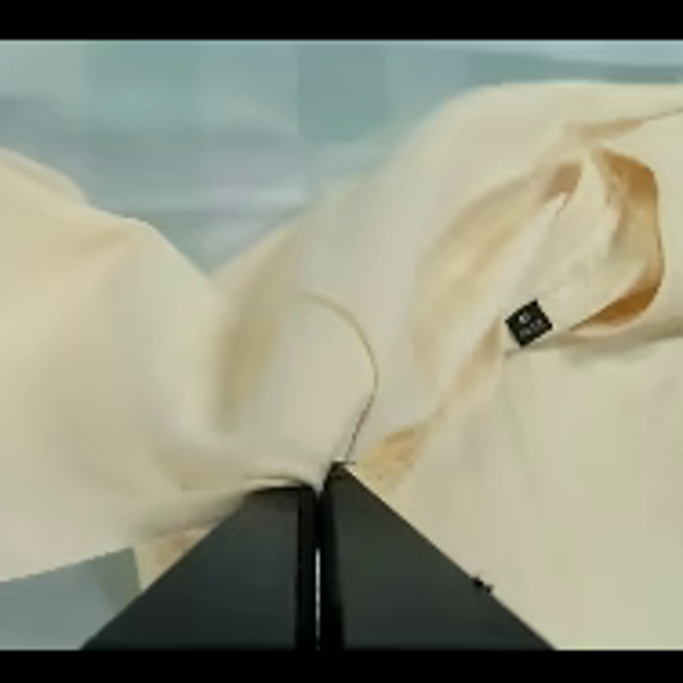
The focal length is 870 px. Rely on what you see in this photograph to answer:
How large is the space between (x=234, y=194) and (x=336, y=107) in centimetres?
5.6

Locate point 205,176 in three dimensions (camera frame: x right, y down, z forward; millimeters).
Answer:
(-49, -60, 315)

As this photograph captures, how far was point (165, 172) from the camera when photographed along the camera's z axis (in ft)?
1.012

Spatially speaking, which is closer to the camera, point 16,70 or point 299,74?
point 16,70

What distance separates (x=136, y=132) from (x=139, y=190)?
0.020 metres

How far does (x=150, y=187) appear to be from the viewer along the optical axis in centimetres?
30.6

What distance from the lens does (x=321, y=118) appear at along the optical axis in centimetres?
33.6

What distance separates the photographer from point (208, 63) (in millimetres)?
317

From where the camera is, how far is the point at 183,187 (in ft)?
1.021

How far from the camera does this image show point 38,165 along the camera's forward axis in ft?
0.942

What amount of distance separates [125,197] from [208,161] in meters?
0.034

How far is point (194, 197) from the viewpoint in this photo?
1.026 ft

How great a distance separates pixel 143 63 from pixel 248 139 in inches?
1.78

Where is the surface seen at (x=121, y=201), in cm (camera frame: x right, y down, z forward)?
(-7.6, -4.8, 30.1)

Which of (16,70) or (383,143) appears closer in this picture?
(16,70)

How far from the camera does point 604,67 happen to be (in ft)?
1.315

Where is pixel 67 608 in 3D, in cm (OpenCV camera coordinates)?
(-9.1, 8.9, 28.8)

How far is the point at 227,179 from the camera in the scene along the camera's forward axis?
0.319 meters

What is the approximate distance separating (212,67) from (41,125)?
0.066 meters

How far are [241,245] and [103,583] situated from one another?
128mm
